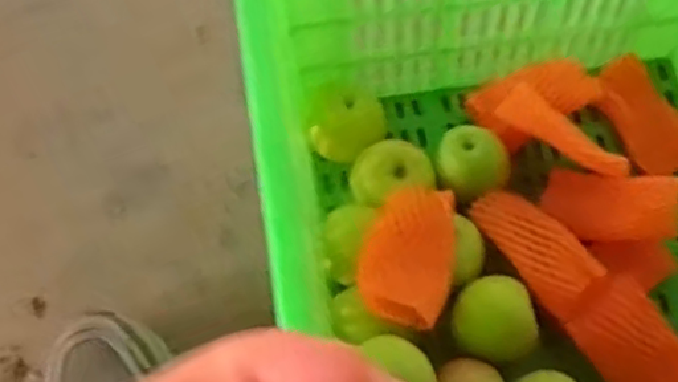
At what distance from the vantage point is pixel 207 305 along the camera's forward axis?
27.84 inches

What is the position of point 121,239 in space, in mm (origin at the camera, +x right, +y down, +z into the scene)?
(-182, 42, 726)

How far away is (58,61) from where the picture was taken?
0.831m

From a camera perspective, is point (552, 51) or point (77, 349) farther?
point (552, 51)

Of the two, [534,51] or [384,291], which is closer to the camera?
[384,291]

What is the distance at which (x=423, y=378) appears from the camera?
0.573m

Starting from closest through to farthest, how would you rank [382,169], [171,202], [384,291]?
[384,291] → [382,169] → [171,202]

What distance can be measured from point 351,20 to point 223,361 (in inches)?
20.36

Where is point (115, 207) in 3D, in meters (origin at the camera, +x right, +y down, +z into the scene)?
(-0.189, 0.015, 0.737)

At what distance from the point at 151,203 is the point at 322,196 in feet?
0.483

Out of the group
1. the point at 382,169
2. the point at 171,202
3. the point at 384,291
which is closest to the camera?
the point at 384,291

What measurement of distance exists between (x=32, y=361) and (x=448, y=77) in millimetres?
422

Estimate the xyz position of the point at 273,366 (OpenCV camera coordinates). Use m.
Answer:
(-0.012, 0.033, 0.158)

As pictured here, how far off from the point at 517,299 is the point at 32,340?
1.316ft

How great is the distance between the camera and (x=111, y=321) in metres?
0.657

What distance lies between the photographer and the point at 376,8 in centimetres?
64.5

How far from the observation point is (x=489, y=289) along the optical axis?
2.007ft

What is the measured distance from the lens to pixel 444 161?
0.682 metres

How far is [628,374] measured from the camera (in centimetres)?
60.9

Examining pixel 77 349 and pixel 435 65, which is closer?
pixel 77 349

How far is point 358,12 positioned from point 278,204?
0.253 meters

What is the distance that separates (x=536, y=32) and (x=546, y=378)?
289mm

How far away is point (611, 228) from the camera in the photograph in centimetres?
65.8
